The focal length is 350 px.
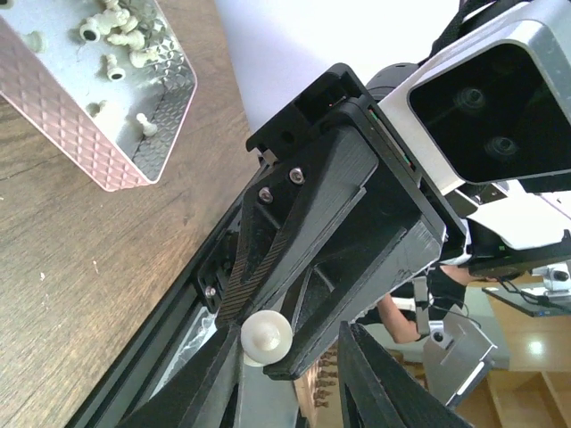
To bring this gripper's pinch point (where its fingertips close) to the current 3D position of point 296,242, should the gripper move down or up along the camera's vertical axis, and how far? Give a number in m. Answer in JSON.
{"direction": "up", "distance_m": 0.027}

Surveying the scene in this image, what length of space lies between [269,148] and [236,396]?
0.114m

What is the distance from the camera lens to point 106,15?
1.074 ft

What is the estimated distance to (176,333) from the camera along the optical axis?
15.71 inches

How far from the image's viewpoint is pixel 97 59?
0.324m

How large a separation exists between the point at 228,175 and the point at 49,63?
0.321m

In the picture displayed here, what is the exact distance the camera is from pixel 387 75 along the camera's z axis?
212 mm

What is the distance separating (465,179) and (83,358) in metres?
0.305

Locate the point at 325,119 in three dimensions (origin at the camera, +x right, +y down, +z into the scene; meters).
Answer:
(0.014, -0.037, 0.134)

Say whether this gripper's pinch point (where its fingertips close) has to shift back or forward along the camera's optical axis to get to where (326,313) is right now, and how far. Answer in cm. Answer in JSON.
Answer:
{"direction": "forward", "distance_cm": 1.9}

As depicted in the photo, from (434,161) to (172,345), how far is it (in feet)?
1.163

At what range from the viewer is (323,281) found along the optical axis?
0.524ft

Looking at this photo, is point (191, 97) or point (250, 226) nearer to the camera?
point (250, 226)

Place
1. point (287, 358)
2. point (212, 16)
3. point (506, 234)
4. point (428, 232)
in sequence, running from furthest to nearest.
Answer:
1. point (212, 16)
2. point (506, 234)
3. point (428, 232)
4. point (287, 358)

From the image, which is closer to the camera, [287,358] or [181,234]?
[287,358]

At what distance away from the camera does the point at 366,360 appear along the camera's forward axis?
6.9 cm

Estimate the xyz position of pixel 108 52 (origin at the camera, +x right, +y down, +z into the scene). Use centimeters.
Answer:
(-17.6, -16.1, 33.8)

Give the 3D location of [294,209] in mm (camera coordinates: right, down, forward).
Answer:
(2, -2, 120)

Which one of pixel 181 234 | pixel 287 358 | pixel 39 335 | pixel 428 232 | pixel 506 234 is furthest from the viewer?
pixel 181 234

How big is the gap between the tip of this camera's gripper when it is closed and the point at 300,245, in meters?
0.030

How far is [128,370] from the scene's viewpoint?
0.324m

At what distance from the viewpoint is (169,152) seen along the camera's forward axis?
1.108 feet

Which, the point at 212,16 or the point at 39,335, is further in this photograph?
the point at 212,16

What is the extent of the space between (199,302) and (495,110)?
412 millimetres

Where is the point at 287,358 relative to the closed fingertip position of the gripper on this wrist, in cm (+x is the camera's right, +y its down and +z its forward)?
(-0.1, 0.9, 1.2)

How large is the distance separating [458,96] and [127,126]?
1.094 feet

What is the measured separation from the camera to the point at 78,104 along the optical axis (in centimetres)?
24.1
